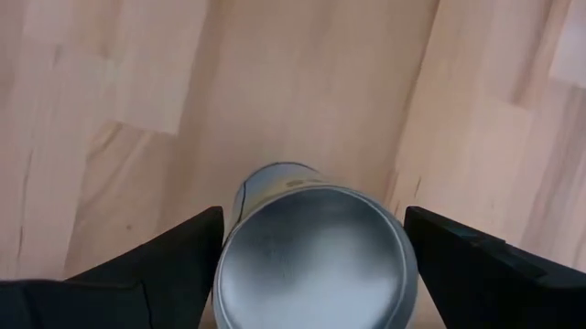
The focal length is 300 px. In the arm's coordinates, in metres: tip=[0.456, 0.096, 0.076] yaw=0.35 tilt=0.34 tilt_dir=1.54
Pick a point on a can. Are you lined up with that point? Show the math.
Can: at (316, 270)
Spot straight below the gripper: (319, 216)
Error right in the image ≈ -0.003 m
Error up in the image ≈ -0.017 m
Image right, in the arm's axes = (cos(yaw), sin(yaw)) = (cos(0.35), sin(0.35)) = (0.939, 0.343)
Image up, in the arm's axes = (-sin(yaw), cos(yaw)) = (-0.343, 0.939)
Move = error right × image right + error up × image up = -0.003 × (0.939, 0.343) + (-0.017) × (-0.343, 0.939) = (0.003, -0.017) m
New position = tip + move = (0.456, 0.096) + (0.003, -0.017) = (0.459, 0.079) m
Distance to move = √(0.003² + (-0.017)²) = 0.017 m
Lined up (within 0.02 m)? 0.017 < 0.02, so yes
